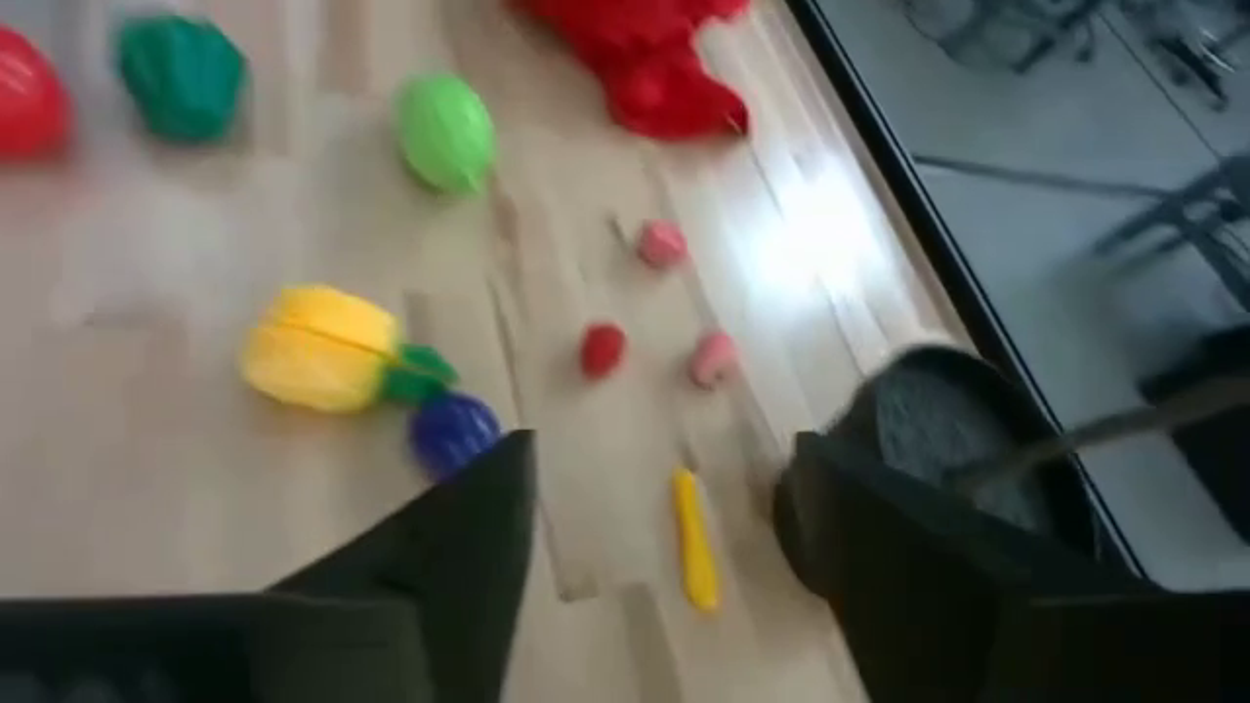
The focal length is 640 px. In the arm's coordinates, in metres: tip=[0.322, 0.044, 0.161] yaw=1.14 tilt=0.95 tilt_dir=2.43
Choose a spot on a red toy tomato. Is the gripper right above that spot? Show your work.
Red toy tomato: pixel (32, 90)
Spot straight below the gripper: (485, 608)
Offset right in the picture ~ -0.205 m
Offset up in the picture ~ 0.172 m
Picture right, in the arm's axes = (cos(yaw), sin(yaw)) = (cos(1.14), sin(1.14)) = (0.418, 0.909)
Picture up, in the arm's axes = (-sin(yaw), cos(yaw)) = (-0.909, 0.418)
Move = offset right * picture right + offset up * picture up = -0.205 * (0.418, 0.909) + 0.172 * (-0.909, 0.418) = (-0.242, -0.114) m
New position = tip + move = (0.322, 0.044) + (-0.242, -0.114) = (0.080, -0.070) m
Distance to move = sqrt((-0.242)**2 + (-0.114)**2) = 0.268 m
Lined up (within 0.02 m)? 0.268 >= 0.02, so no
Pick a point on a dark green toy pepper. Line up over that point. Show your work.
Dark green toy pepper: pixel (180, 59)
Spot straight below the gripper: (485, 608)
Offset right in the picture ~ -0.165 m
Offset up in the picture ~ 0.207 m
Picture right, in the arm's axes = (cos(yaw), sin(yaw)) = (cos(1.14), sin(1.14)) = (0.418, 0.909)
Picture up, in the arm's axes = (-sin(yaw), cos(yaw)) = (-0.909, 0.418)
Move = offset right * picture right + offset up * picture up = -0.165 * (0.418, 0.909) + 0.207 * (-0.909, 0.418) = (-0.257, -0.063) m
New position = tip + move = (0.322, 0.044) + (-0.257, -0.063) = (0.065, -0.019) m
Distance to move = sqrt((-0.257)**2 + (-0.063)**2) = 0.265 m
Lined up already (within 0.02 m)? 0.265 >= 0.02, so no
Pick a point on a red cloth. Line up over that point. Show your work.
Red cloth: pixel (627, 36)
Spot straight below the gripper: (485, 608)
Offset right in the picture ~ 0.045 m
Offset up in the picture ~ 0.339 m
Picture right, in the arm's axes = (cos(yaw), sin(yaw)) = (cos(1.14), sin(1.14)) = (0.418, 0.909)
Picture up, in the arm's axes = (-sin(yaw), cos(yaw)) = (-0.909, 0.418)
Move = offset right * picture right + offset up * picture up = 0.045 * (0.418, 0.909) + 0.339 * (-0.909, 0.418) = (-0.289, 0.183) m
New position = tip + move = (0.322, 0.044) + (-0.289, 0.183) = (0.033, 0.227) m
Distance to move = sqrt((-0.289)**2 + 0.183**2) = 0.342 m
Lined up already (within 0.02 m)? 0.342 >= 0.02, so no
